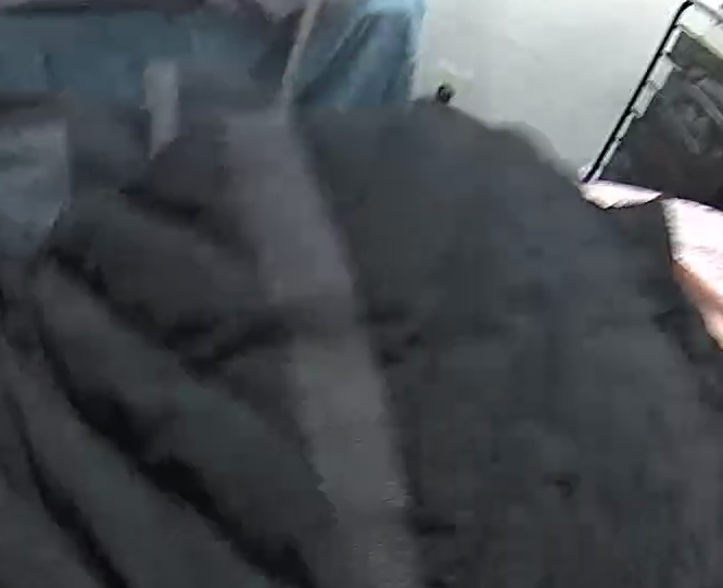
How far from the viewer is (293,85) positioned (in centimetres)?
79.4

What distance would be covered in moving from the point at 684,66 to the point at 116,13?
0.946 m

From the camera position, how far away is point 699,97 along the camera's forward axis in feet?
3.308

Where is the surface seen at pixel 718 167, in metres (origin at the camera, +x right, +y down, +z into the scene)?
(0.546, -0.221, 0.907)

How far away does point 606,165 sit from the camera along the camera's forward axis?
1.293 m

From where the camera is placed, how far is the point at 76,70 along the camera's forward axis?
0.758 m

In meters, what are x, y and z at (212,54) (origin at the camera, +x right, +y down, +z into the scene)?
(-0.157, -0.287, 0.744)

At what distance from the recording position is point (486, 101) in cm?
144.8

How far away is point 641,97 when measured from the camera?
48.73 inches

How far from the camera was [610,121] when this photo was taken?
4.645 ft

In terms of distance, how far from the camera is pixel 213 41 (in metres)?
0.734

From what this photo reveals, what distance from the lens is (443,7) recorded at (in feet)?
4.405

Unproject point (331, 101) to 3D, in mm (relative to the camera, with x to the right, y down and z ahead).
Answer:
(-28, -253, 858)
